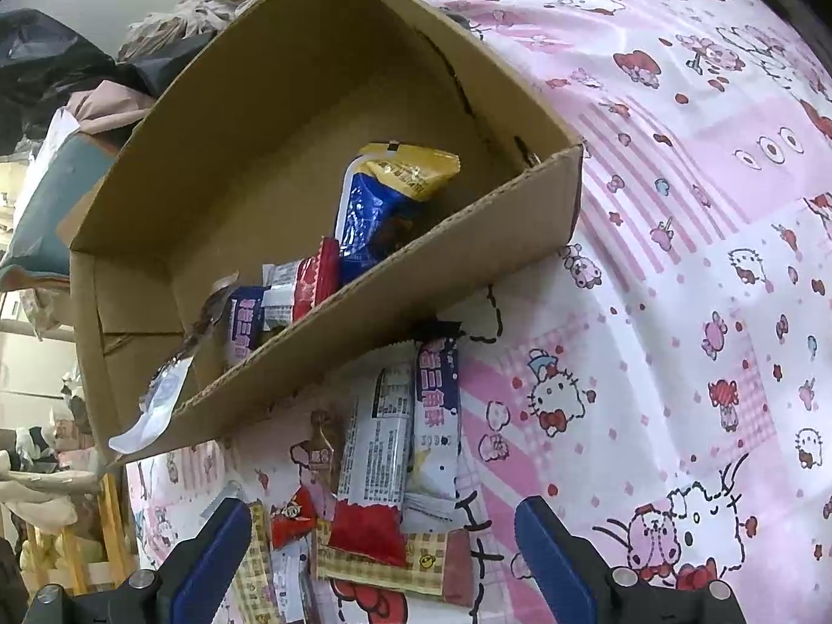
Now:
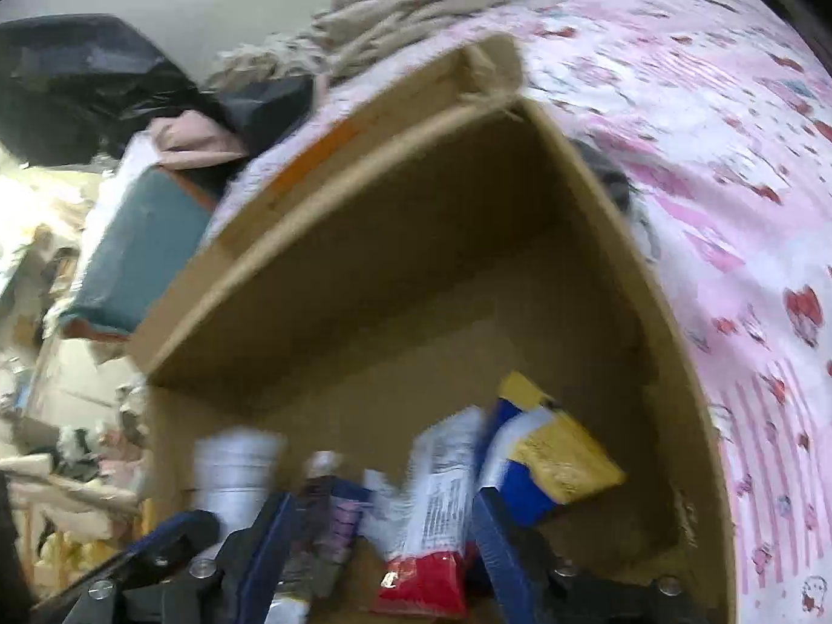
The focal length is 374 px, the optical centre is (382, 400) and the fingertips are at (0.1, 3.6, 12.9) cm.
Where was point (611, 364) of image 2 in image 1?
[453, 120]
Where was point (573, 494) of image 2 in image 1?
[422, 187]
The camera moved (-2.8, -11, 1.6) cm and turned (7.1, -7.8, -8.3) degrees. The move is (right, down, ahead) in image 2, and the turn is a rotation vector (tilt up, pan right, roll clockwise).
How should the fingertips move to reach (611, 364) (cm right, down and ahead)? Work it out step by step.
Same point in image 1: (453, 120)
Lens distortion: too large to triangulate
Estimated depth ≈ 15.7 cm
Right of the camera ≈ 11.2 cm
Down from the camera ≈ -1.8 cm
From the fingertips = (right, down, depth) - fingertips = (11.2, -1.8, 15.7) - (0.1, 3.6, 12.9) = (11.1, -5.4, 2.8) cm
Would closing now pinch that exact spot? no
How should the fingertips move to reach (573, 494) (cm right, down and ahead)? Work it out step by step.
Same point in image 1: (422, 187)
Lens distortion: too large to triangulate
Estimated depth ≈ 13.6 cm
Right of the camera ≈ 7.9 cm
Down from the camera ≈ 3.9 cm
From the fingertips = (right, down, depth) - fingertips = (7.9, 3.9, 13.6) - (0.1, 3.6, 12.9) = (7.8, 0.3, 0.7) cm
Would closing now pinch that exact spot? no
